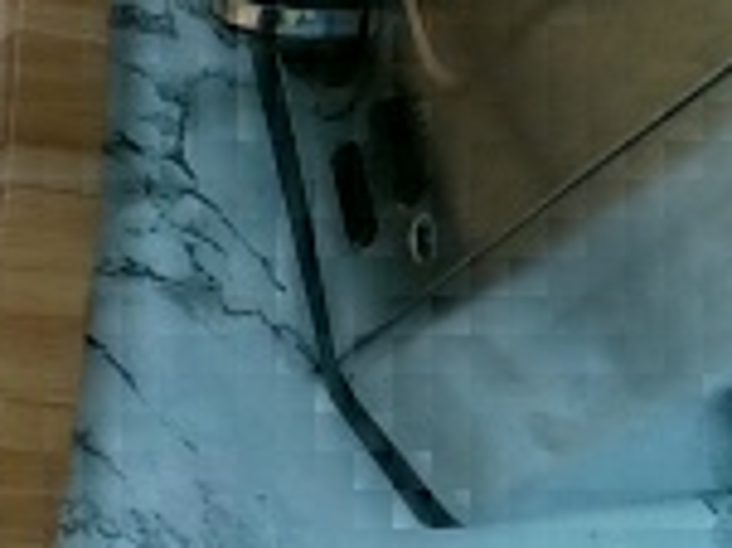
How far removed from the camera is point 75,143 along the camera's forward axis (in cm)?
24.7

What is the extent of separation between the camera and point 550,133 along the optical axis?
0.608ft

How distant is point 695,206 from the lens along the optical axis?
170 millimetres

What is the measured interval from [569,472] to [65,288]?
0.08 m

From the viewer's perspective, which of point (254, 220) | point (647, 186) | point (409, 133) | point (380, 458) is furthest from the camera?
point (254, 220)

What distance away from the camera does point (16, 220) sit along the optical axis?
0.24 metres

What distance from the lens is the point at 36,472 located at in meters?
0.22

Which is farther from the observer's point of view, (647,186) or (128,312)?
(128,312)

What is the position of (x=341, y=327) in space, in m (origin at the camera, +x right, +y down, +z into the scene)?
(-0.004, 0.008, 0.237)

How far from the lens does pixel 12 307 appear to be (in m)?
0.23

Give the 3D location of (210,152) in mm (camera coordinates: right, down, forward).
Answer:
(-29, -22, 278)

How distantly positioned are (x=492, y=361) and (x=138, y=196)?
86mm

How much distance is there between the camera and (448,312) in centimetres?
21.2

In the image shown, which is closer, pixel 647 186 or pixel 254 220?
pixel 647 186

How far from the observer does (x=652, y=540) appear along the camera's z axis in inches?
11.22

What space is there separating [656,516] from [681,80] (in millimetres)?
140

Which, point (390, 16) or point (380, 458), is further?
point (380, 458)

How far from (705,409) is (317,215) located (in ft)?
0.24

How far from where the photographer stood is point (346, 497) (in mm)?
264

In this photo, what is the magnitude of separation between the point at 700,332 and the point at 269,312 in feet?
0.35

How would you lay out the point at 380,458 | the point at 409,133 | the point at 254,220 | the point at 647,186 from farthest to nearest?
the point at 254,220, the point at 380,458, the point at 409,133, the point at 647,186

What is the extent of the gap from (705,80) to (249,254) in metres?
0.13

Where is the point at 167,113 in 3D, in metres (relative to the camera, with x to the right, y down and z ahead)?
(-0.037, -0.030, 0.277)
